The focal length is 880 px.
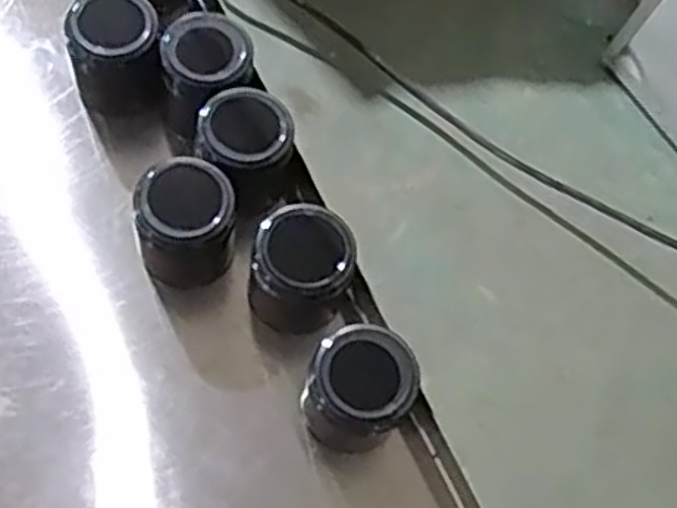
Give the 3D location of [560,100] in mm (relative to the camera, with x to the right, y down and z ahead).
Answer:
(391, -271, 1596)

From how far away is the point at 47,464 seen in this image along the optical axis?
547mm

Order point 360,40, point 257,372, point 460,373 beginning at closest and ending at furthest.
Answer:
point 257,372 < point 460,373 < point 360,40

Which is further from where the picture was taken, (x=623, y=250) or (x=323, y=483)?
(x=623, y=250)

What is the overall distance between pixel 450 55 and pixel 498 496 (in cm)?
75.6

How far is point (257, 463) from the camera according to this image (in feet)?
1.868

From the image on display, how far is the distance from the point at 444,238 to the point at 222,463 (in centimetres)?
91.4

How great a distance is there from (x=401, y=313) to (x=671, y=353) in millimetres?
412

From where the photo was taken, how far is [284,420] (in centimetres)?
58.3

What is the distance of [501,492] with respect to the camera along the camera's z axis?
1330mm

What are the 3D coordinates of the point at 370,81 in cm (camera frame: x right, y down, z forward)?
(5.4, -29.6, 153.2)

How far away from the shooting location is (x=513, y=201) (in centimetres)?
145.0

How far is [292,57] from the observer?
4.648 feet

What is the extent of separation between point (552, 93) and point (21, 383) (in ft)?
4.059

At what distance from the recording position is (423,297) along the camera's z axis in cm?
141.6

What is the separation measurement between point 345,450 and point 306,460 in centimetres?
2.8

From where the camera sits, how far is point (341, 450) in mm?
580

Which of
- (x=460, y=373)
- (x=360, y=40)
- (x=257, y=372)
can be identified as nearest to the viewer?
(x=257, y=372)

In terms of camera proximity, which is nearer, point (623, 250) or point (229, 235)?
point (229, 235)

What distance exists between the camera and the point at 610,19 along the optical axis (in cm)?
160.4

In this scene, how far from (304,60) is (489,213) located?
1.267 feet

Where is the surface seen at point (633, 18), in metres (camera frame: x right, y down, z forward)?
(0.490, -0.392, 1.514)

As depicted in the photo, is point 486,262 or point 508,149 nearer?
point 486,262
